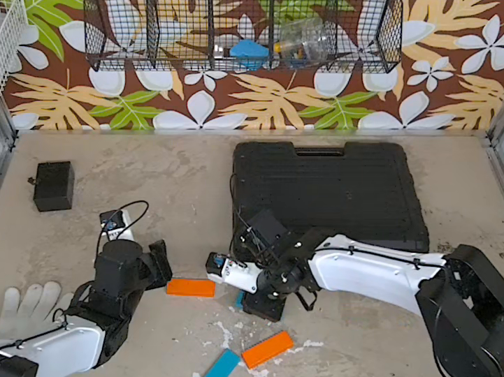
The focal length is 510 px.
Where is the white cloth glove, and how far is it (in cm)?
(37, 306), 94.6 cm
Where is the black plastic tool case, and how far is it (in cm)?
(372, 187), 103.7 cm
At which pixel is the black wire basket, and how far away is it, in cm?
(188, 14), 100.0 cm
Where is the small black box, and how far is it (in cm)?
(54, 180), 109.6 cm
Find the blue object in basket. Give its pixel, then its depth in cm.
(254, 55), 95.8 cm
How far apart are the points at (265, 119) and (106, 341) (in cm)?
72.7
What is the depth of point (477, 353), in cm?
50.3
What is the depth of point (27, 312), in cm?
93.9
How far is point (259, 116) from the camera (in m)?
1.240
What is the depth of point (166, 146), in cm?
121.6
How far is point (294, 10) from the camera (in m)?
0.979
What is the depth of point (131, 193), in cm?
112.0
